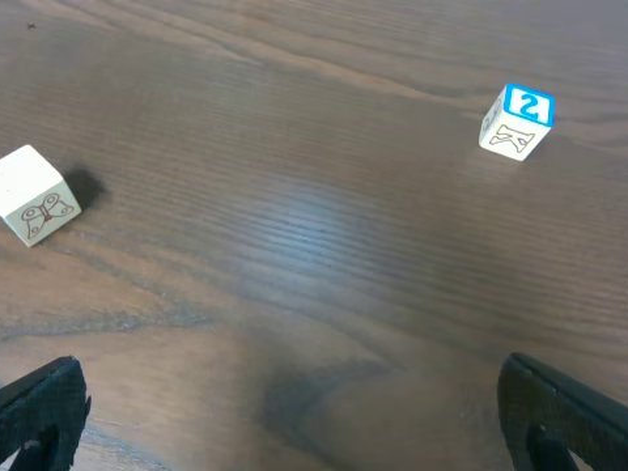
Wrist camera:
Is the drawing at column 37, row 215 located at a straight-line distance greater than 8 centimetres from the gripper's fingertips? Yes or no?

yes

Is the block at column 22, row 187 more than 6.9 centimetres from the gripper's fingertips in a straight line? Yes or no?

yes

